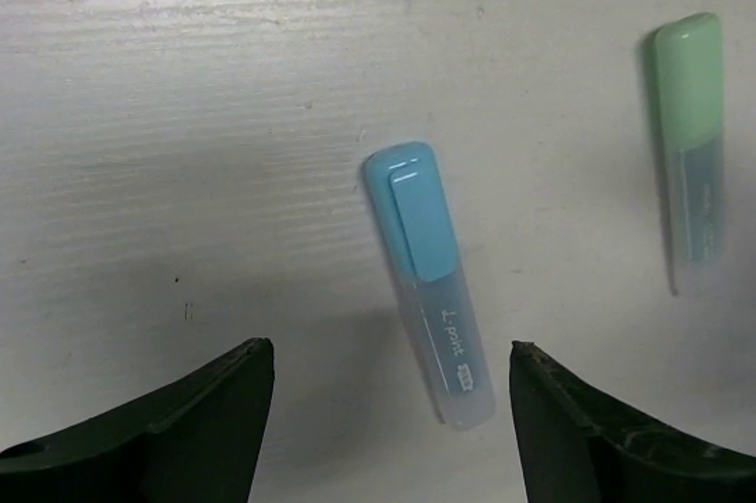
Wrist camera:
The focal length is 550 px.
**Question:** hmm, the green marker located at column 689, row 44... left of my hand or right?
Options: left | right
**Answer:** right

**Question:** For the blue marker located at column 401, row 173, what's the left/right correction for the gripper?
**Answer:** right by 3 millimetres

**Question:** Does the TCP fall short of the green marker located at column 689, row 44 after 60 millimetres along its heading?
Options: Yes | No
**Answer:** Yes

